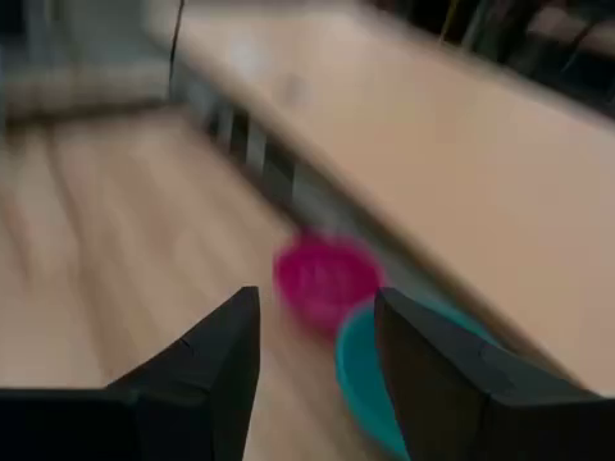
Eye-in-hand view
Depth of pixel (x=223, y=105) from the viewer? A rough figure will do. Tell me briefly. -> Depth: 738 millimetres.
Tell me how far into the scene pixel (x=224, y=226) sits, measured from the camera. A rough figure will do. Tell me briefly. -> 508 millimetres.
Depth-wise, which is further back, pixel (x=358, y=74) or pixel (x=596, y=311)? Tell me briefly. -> Looks like pixel (x=358, y=74).
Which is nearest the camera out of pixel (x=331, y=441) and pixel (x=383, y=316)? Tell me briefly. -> The nearer one is pixel (x=383, y=316).
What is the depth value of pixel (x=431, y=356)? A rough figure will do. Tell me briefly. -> Its depth is about 76 millimetres.
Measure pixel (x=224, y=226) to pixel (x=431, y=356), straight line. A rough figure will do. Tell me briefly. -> My estimate is 451 millimetres.
